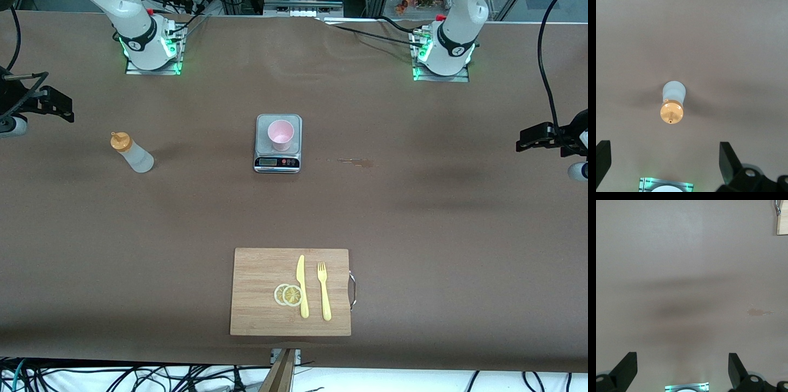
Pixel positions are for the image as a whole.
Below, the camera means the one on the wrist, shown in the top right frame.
Q: lateral offset of the sauce bottle at (672, 102) from the end effector's fingertips. Measure in centimeters.
right: 0.3cm
vertical gripper-frame offset to the sauce bottle at (672, 102)? Measure in centimeters.
up: 1.1cm
